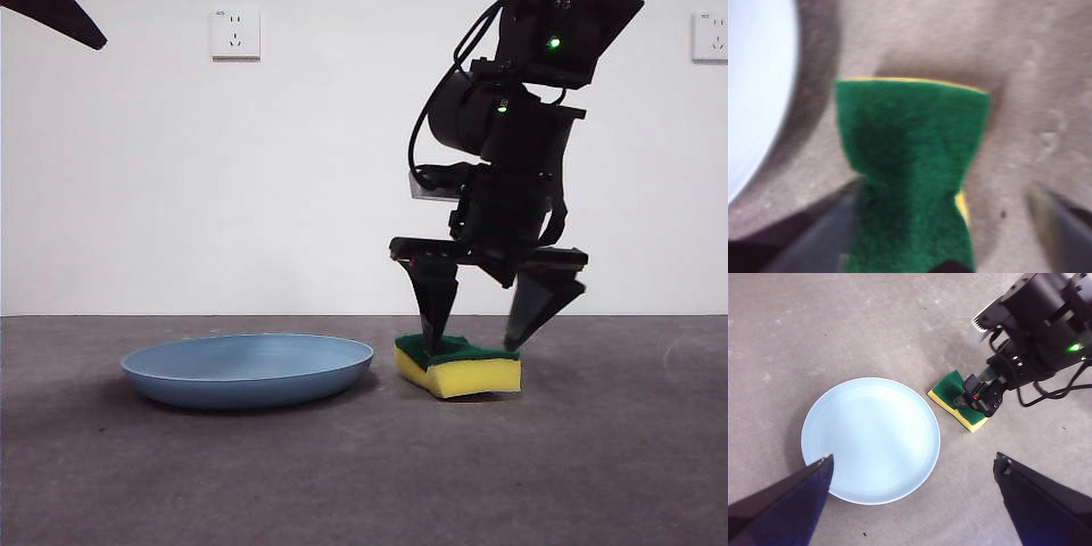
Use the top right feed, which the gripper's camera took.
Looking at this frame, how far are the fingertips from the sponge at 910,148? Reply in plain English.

Distance from the claw tips to the sponge at 910,148 is estimated at 2.4 cm.

